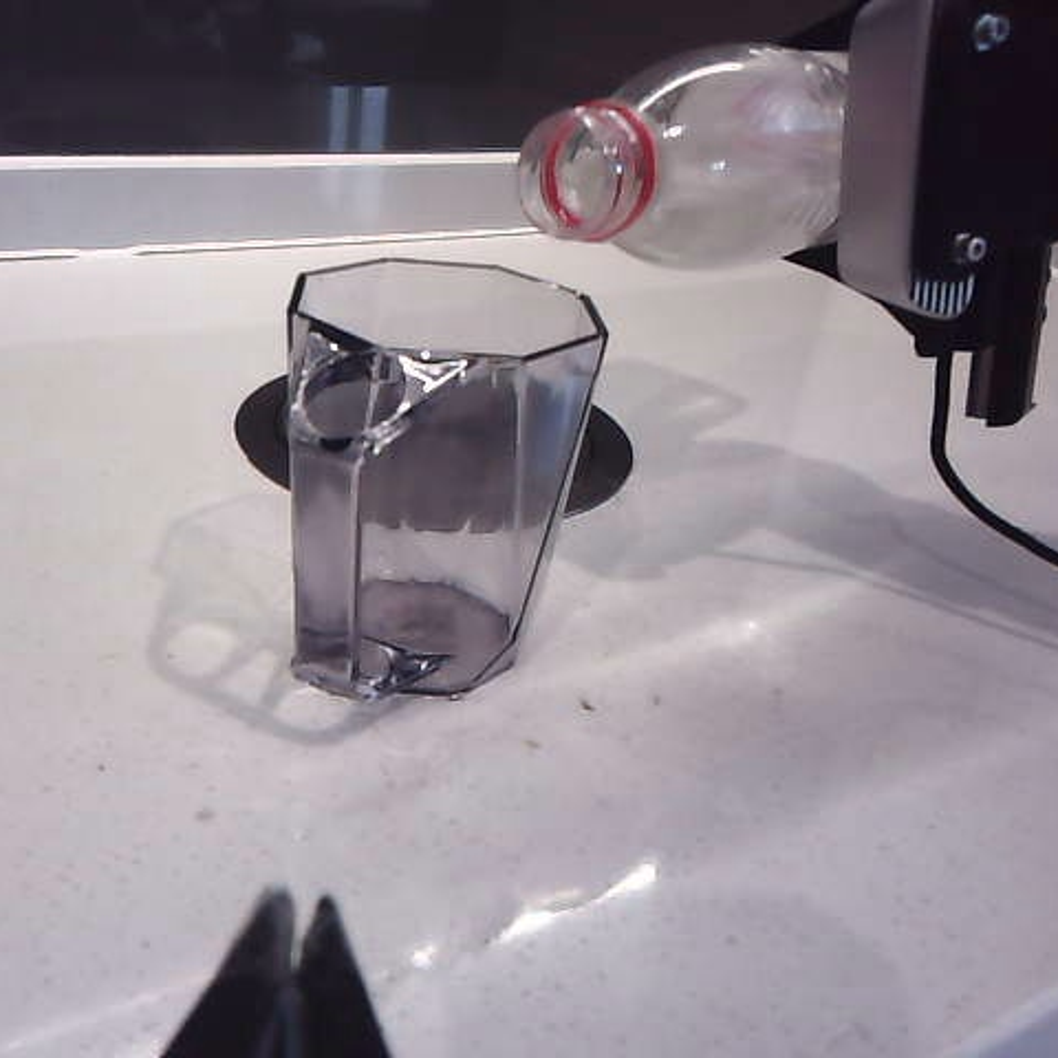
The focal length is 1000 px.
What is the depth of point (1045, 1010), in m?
0.21
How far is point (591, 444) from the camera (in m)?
0.44
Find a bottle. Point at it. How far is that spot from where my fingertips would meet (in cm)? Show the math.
Where the fingertips would meet: at (300, 932), depth: about 9.5 cm
Bottle: at (704, 166), depth: about 25.4 cm
Forward = object depth - fingertip depth = 25.4 - 9.5 = 15.9 cm
Right of the fingertips: about 8.7 cm
Down from the fingertips: about -13.0 cm
Straight-line distance = sqrt(forward^2 + right^2 + down^2) = sqrt(15.9^2 + 8.7^2 + (-13.0)^2) = 22.3 cm
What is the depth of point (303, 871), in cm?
22.5
